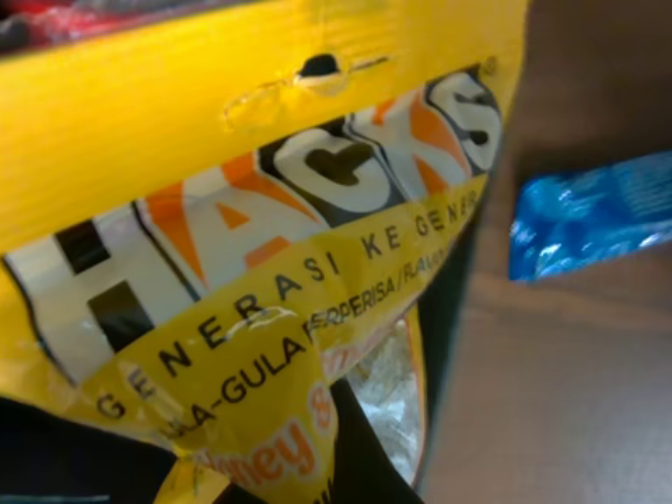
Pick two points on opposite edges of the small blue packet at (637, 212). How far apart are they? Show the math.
Physical span ~ 4.3 cm
Edges: (625, 161), (646, 247)
Span in pixels = sqrt((646 - 625)**2 + (247 - 161)**2) = 89 px
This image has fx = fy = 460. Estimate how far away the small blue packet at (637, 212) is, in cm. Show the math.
Depth = focal length * physical span / span in pixels = 460 * 4.3 / 89 = 22.2 cm
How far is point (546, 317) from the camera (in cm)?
25.8
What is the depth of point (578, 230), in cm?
21.5
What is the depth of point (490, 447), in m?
0.268
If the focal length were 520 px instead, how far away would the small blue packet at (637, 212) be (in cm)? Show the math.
Depth = focal length * physical span / span in pixels = 520 * 4.3 / 89 = 25.1 cm
